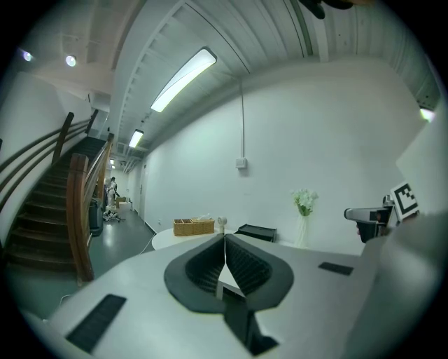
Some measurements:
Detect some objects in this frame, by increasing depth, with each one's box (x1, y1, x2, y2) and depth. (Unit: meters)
white flower bouquet: [293, 189, 318, 217], 0.408 m
black tray: [235, 224, 276, 242], 0.580 m
wicker basket: [174, 218, 215, 236], 0.716 m
white wall socket box: [236, 158, 247, 169], 0.884 m
ceiling light: [129, 130, 144, 148], 2.142 m

